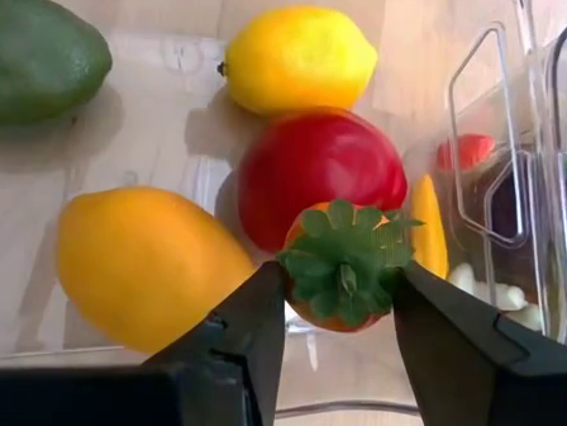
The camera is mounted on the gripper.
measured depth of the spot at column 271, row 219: 0.156 metres
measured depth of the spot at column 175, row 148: 0.199 metres
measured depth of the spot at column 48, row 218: 0.180 metres
